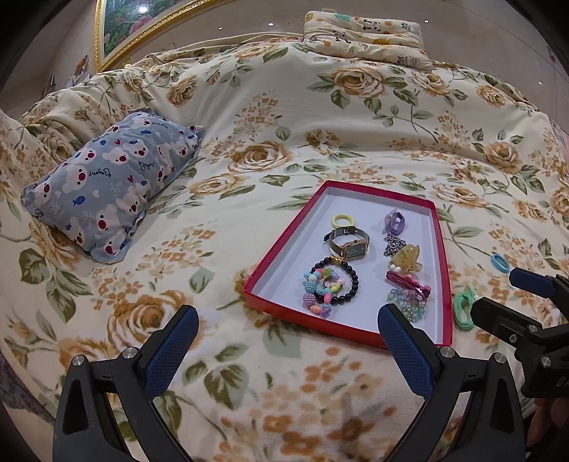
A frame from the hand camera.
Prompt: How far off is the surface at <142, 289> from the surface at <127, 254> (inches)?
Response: About 5.4 in.

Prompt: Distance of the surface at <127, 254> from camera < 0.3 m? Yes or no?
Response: No.

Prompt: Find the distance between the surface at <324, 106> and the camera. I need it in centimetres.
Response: About 55.8 cm.

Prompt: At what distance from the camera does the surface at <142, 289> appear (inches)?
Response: About 11.7 in.

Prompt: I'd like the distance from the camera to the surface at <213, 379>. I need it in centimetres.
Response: About 18.7 cm.

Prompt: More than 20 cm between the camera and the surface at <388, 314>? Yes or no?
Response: No.

